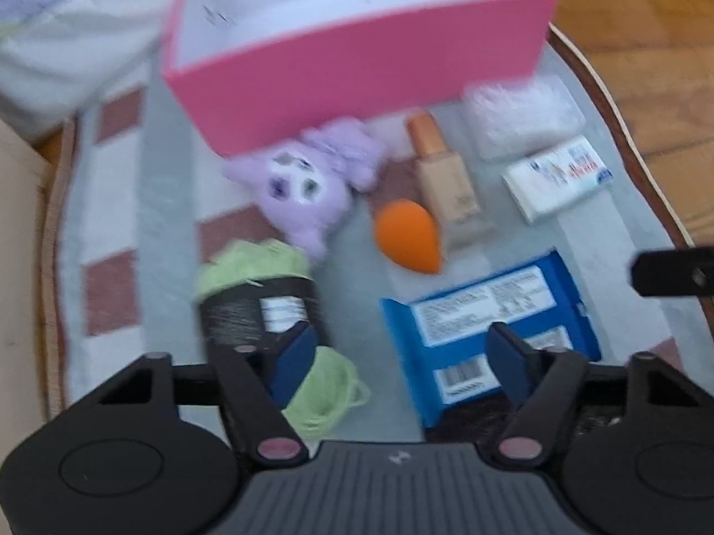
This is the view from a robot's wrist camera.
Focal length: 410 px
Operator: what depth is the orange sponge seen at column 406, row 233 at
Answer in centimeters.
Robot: Somewhere near 26.0 centimeters.
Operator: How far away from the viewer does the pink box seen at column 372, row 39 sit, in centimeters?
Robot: Roughly 25.2 centimeters.
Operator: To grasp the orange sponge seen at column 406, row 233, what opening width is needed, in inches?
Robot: My estimate is 1.6 inches.
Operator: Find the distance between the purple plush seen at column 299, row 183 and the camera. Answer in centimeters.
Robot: The camera is 27.2 centimeters from the purple plush seen at column 299, row 183.
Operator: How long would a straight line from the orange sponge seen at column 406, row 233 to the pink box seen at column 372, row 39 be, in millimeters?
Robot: It's about 131 millimeters.
